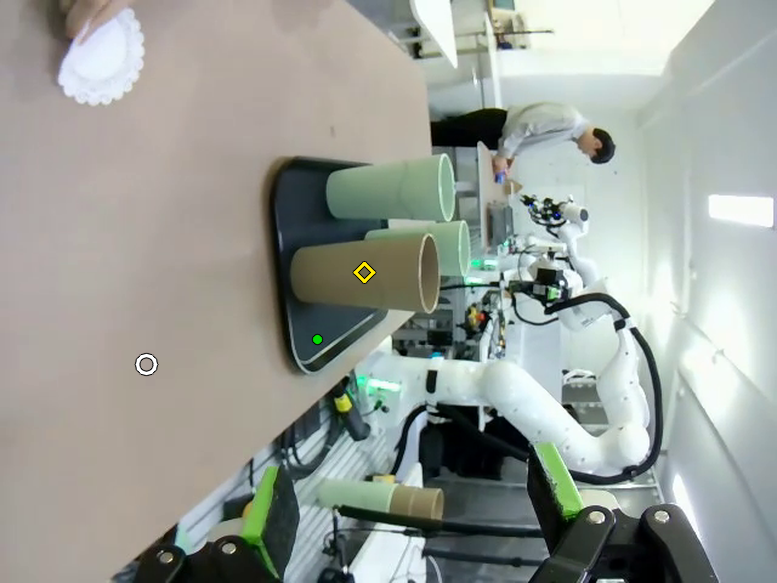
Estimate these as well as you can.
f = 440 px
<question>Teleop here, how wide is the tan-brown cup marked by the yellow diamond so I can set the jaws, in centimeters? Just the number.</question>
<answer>7.3</answer>
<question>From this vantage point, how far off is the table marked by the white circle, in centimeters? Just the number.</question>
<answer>30.9</answer>
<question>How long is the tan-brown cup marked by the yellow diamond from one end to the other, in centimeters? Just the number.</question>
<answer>17.2</answer>
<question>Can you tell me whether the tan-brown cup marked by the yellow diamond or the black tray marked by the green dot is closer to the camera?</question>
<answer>tan-brown cup</answer>
